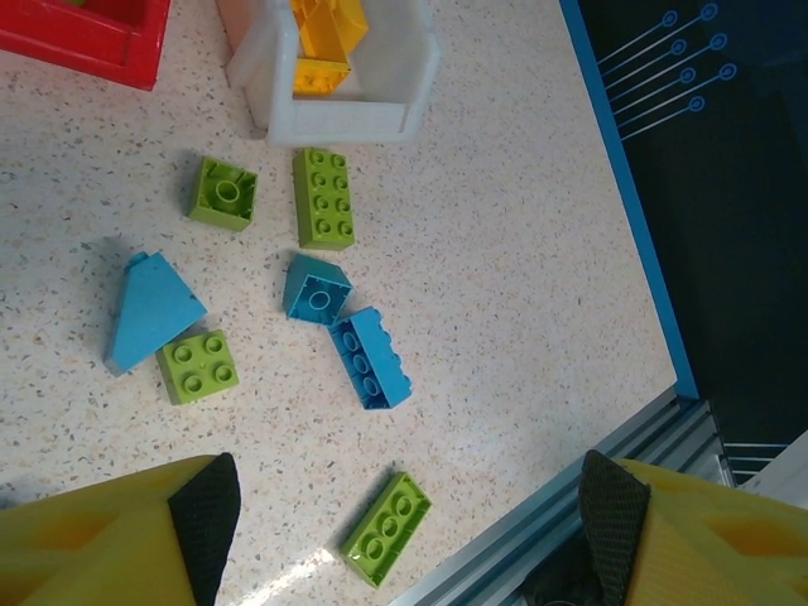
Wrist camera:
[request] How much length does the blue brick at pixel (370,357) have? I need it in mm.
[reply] 63 mm.
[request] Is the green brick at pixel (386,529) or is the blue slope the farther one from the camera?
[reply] The green brick.
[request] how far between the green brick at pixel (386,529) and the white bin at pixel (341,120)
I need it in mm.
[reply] 266 mm.
